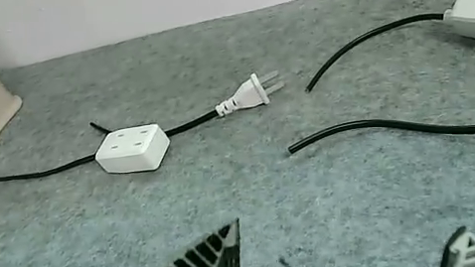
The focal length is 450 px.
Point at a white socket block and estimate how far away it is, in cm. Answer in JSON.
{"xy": [136, 149], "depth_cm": 29.1}
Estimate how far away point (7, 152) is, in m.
0.377
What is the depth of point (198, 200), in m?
0.275
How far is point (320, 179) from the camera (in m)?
0.261
